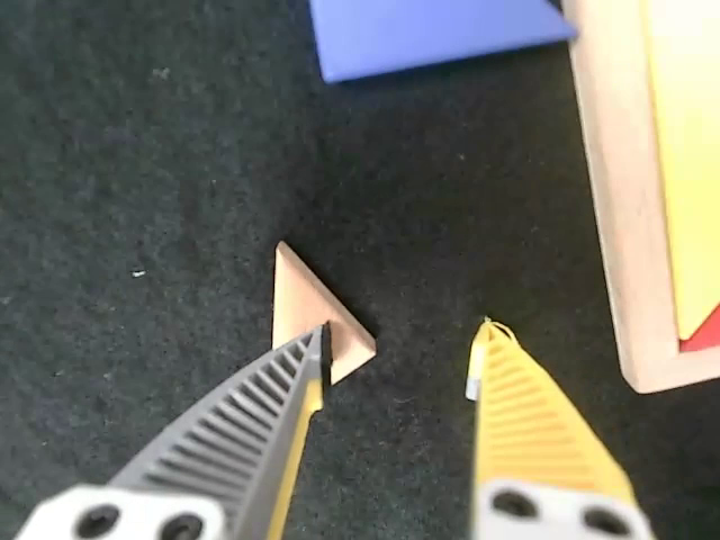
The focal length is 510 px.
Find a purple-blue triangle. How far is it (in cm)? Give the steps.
Pixel: (366, 38)
Edges: (316, 41), (558, 41)
Span in the image = 558 - 316 = 242 px
Actual span ~ 4.5 cm
Depth = focal length * actual span / span in the image = 510 * 4.5 / 242 = 9.5 cm
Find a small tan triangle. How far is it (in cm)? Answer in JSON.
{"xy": [306, 304], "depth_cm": 11.9}
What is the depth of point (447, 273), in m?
0.12
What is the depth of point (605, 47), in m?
0.09
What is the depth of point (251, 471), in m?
0.08
